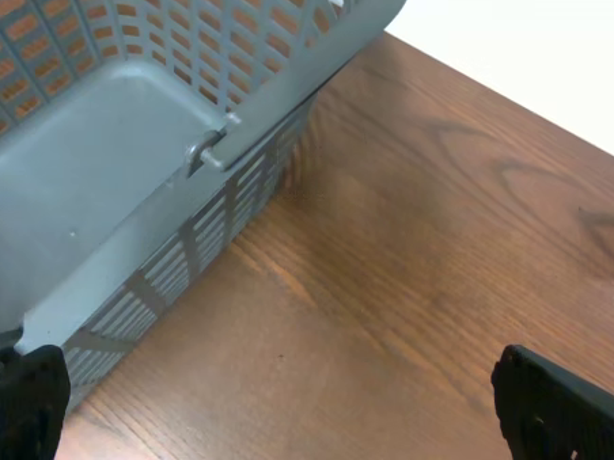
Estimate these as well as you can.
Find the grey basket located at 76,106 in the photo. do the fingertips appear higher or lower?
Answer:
lower
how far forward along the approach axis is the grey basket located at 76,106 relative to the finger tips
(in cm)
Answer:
roughly 38.3 centimeters
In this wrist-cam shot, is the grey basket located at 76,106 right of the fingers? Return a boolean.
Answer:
false
